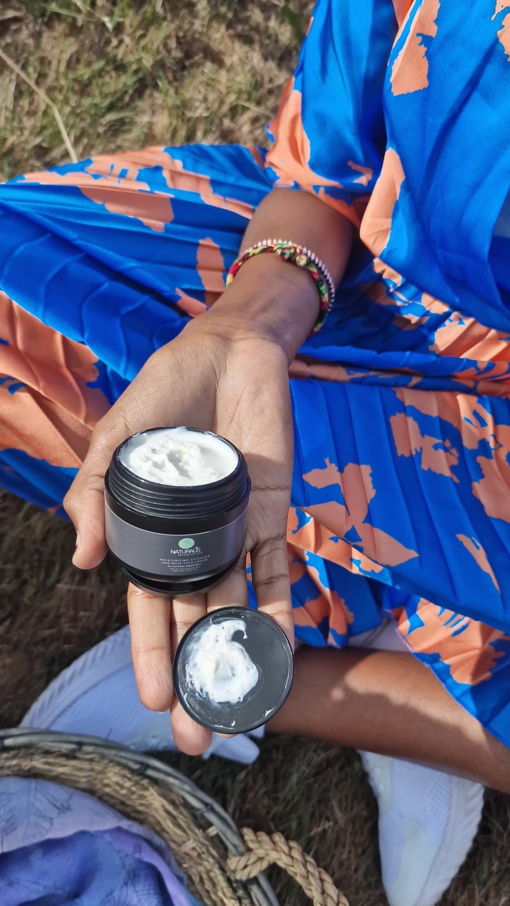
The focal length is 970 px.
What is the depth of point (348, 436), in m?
0.621
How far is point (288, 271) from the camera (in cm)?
64.0
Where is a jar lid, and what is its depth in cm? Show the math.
Pixel: (233, 669)
Edge pixels: (210, 729), (256, 610)
Size in pixels = sqrt((256 - 210)**2 + (729 - 610)**2) = 128 px
Physical size ~ 6.8 cm
Depth = focal length * physical size / size in pixels = 970 * 6.8 / 128 = 51.5 cm
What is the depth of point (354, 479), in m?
0.612
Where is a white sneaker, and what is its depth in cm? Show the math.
Pixel: (116, 706)
Edge pixels: (50, 684), (257, 753)
Size in pixels = sqrt((257 - 50)**2 + (753 - 684)**2) = 218 px
Physical size ~ 17.6 cm
Depth = focal length * physical size / size in pixels = 970 * 17.6 / 218 = 78.3 cm
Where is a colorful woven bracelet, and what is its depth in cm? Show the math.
Pixel: (299, 260)
Edge pixels: (252, 245), (334, 291)
Size in pixels = sqrt((334 - 252)**2 + (291 - 245)**2) = 94 px
Physical size ~ 6.2 cm
Depth = focal length * physical size / size in pixels = 970 * 6.2 / 94 = 64.0 cm
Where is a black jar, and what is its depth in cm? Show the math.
Pixel: (175, 525)
Edge pixels: (106, 523), (245, 529)
Size in pixels = sqrt((245 - 106)**2 + (529 - 523)**2) = 139 px
Physical size ~ 6.9 cm
Depth = focal length * physical size / size in pixels = 970 * 6.9 / 139 = 48.2 cm
